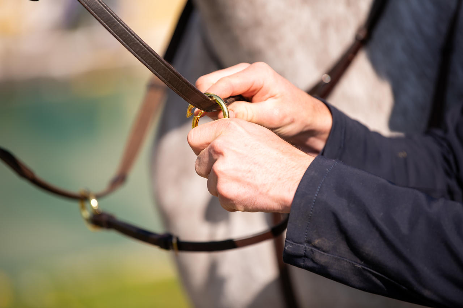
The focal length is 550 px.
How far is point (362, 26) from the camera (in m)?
0.74
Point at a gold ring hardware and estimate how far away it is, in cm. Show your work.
Pixel: (201, 112)
Opposite edges: (186, 117), (224, 102)
Span in pixels = sqrt((224 - 186)^2 + (117 - 102)^2) = 41 px
Real span: about 4.0 cm
Distance from the camera = focal length * real span / span in pixels = 550 * 4.0 / 41 = 53.7 cm
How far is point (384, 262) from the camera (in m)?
0.51
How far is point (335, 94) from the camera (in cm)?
75.8
